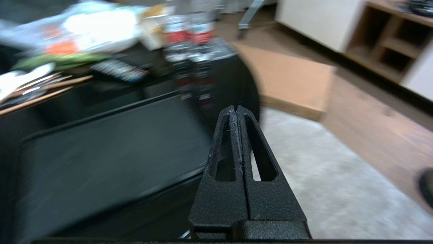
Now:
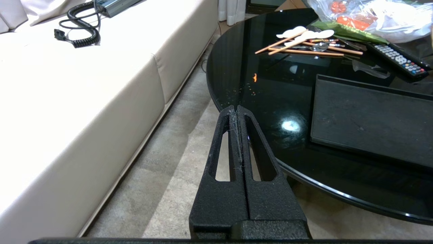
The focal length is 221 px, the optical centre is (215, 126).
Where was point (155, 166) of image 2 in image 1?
hidden
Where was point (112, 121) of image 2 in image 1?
hidden
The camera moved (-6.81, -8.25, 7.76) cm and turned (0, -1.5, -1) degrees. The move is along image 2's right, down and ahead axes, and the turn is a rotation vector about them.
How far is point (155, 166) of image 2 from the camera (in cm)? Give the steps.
Match in image 1: hidden, so can't triangulate
Depth ~ 97.8 cm
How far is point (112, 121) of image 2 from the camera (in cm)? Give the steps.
Match in image 1: hidden, so can't triangulate
Depth ~ 67.4 cm
